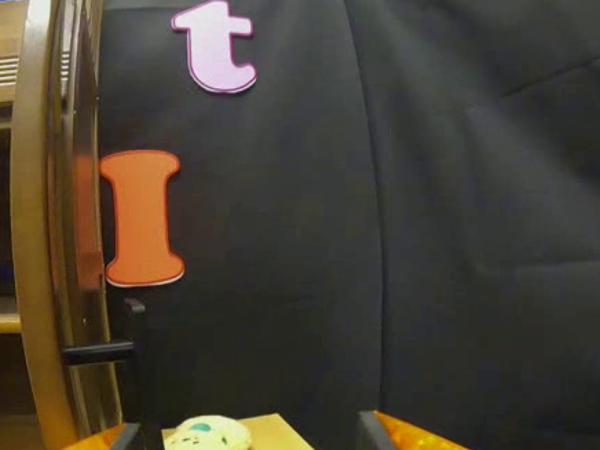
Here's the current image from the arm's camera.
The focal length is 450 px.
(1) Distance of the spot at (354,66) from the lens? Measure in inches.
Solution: 44.9
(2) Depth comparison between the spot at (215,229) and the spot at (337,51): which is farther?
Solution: spot at (337,51)
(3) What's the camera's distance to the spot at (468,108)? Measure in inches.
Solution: 36.0
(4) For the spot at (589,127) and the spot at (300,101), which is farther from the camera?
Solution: spot at (300,101)
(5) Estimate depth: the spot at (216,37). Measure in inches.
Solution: 39.8
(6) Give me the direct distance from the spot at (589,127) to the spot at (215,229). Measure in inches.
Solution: 32.7
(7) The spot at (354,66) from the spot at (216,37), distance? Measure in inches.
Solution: 15.1
